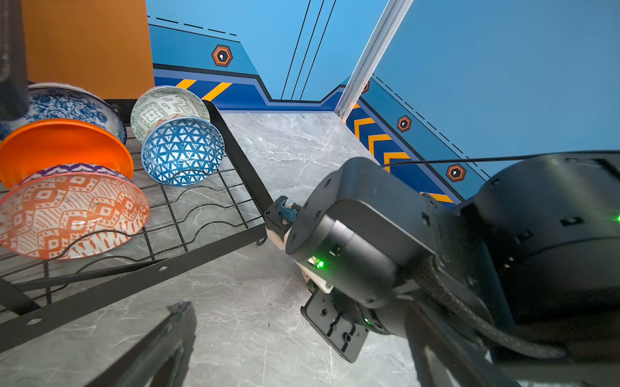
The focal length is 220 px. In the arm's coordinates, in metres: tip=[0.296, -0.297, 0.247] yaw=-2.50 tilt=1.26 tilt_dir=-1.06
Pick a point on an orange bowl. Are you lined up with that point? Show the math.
Orange bowl: pixel (48, 143)
Going straight down, the gripper lands at: (223, 379)
Error right in the image ≈ -0.248 m
Error up in the image ≈ 0.179 m
Image right, in the arm's axes = (cos(yaw), sin(yaw)) = (cos(-2.50), sin(-2.50)) = (-0.801, -0.598)
Image up, in the arm's axes = (-sin(yaw), cos(yaw)) = (0.598, -0.801)
Move = error right × image right + error up × image up = -0.248 × (-0.801, -0.598) + 0.179 × (0.598, -0.801) = (0.306, 0.005) m
New position = tip + move = (0.296, -0.297) + (0.306, 0.005) = (0.602, -0.292) m
Length of the move = √(0.306² + 0.005²) = 0.306 m
Lined up (within 0.02 m)? 0.306 ≥ 0.02, so no
